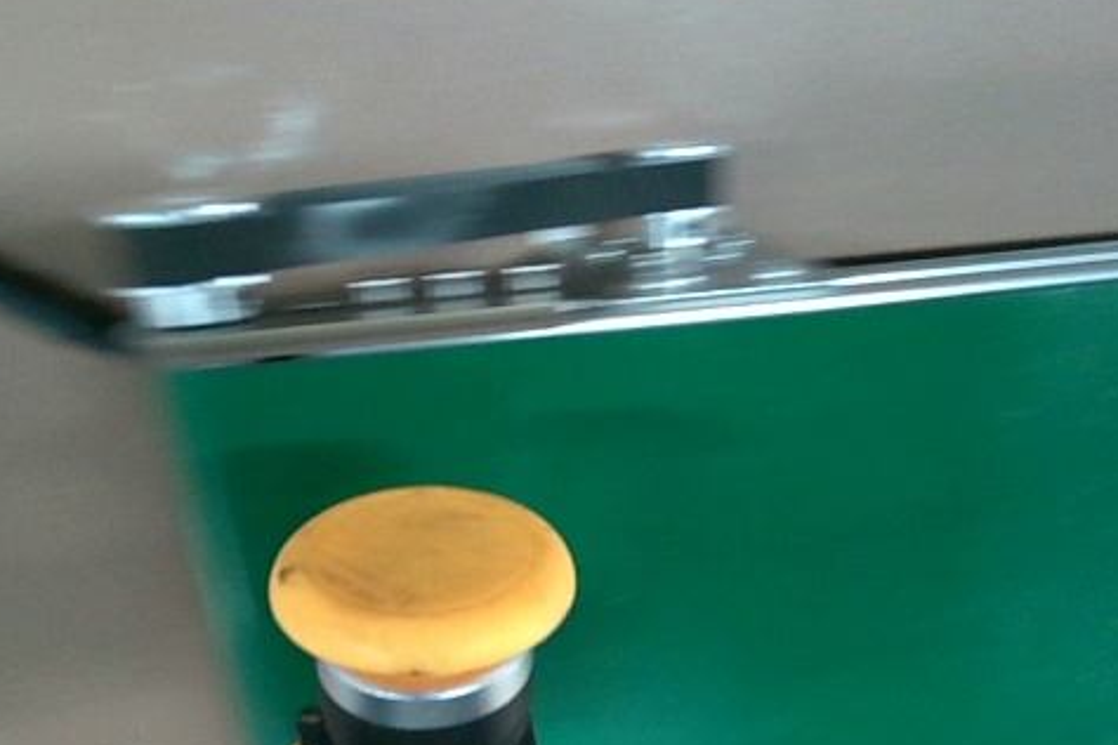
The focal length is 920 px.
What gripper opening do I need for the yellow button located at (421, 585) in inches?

1.5 inches

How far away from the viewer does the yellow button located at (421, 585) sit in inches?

4.4 inches

